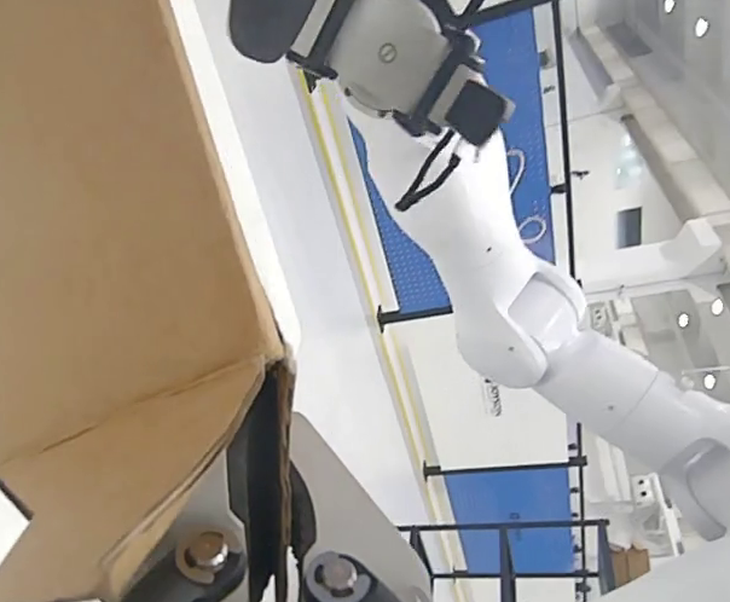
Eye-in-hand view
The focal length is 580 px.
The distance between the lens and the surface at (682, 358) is 5.89 meters.
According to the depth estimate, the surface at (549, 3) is 2.81 meters from the camera.
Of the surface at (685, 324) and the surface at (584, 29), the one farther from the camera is the surface at (584, 29).
